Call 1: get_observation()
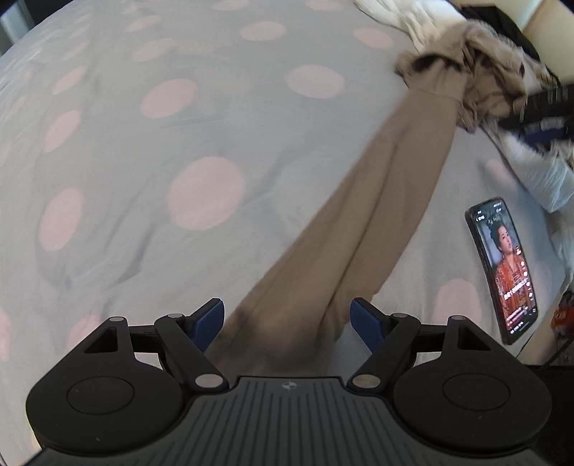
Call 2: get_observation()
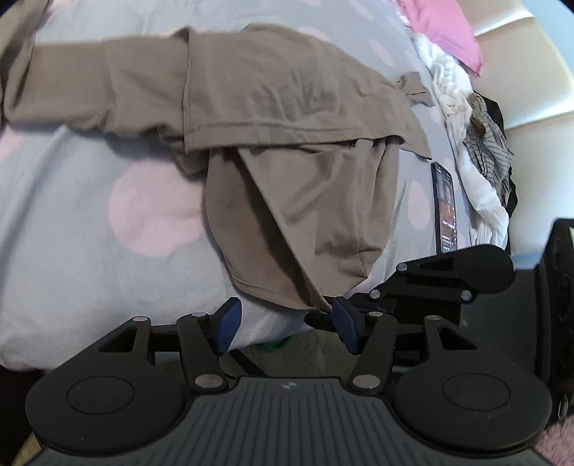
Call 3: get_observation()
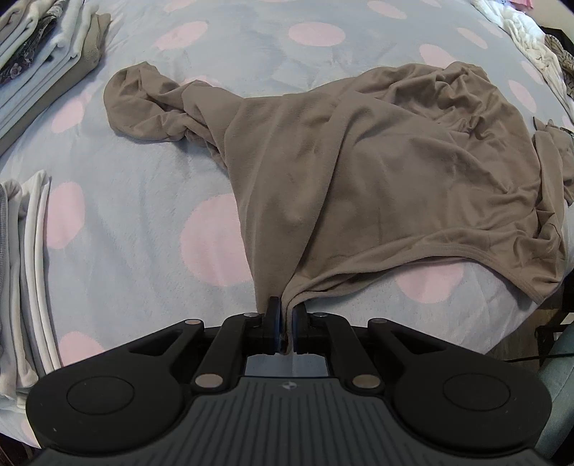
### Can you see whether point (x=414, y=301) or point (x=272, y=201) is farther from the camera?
point (x=414, y=301)

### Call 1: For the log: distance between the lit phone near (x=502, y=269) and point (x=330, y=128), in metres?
0.243

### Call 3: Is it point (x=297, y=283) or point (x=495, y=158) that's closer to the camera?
point (x=297, y=283)

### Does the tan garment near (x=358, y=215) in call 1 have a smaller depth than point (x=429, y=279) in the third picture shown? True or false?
False

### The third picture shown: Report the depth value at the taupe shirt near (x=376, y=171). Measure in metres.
0.174

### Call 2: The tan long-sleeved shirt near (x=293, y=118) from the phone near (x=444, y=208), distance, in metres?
0.315

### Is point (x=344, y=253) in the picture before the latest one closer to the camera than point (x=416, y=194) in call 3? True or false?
False

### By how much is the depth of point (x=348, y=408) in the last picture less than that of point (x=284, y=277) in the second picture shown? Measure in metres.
0.142

